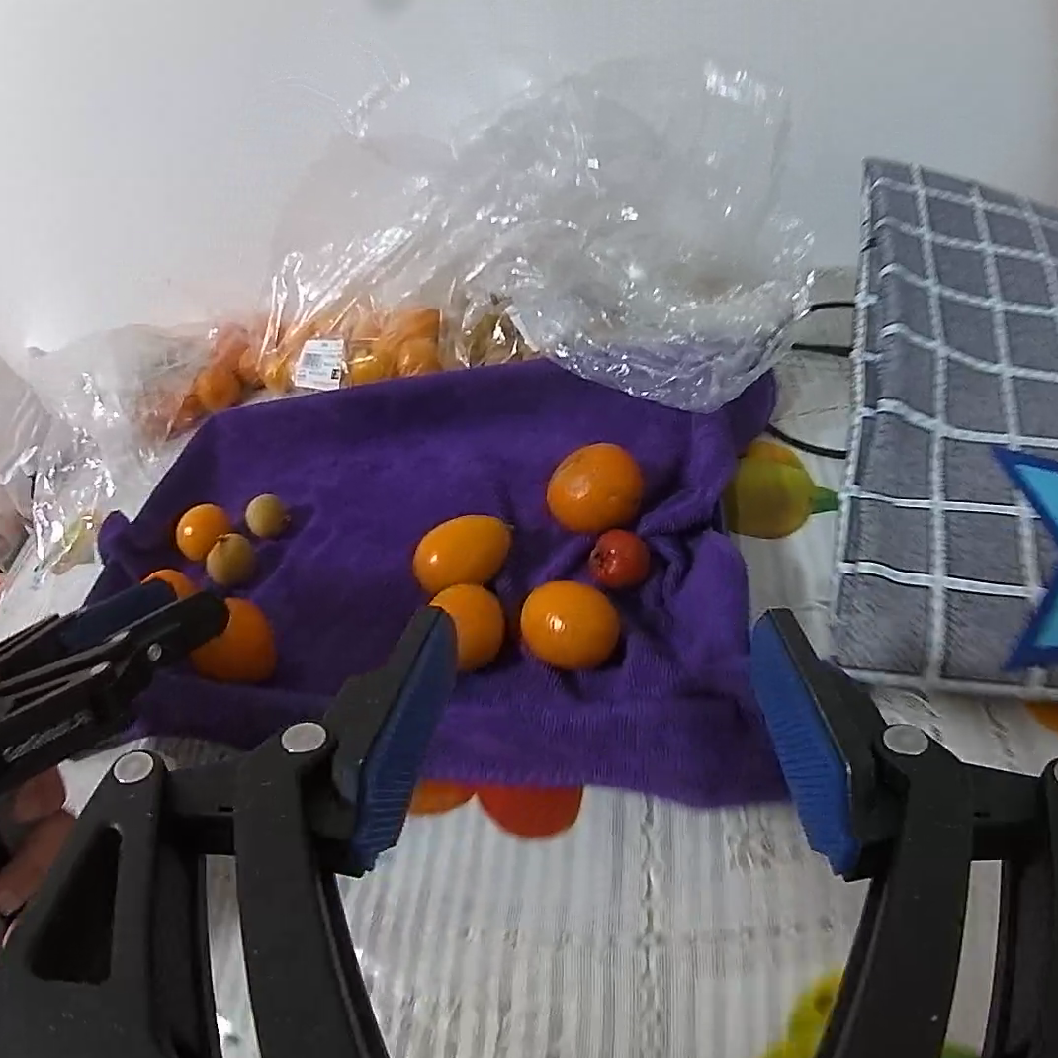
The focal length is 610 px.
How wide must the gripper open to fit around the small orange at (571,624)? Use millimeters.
I'd estimate 37 millimeters.

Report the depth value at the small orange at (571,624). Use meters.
Maybe 0.21 meters.

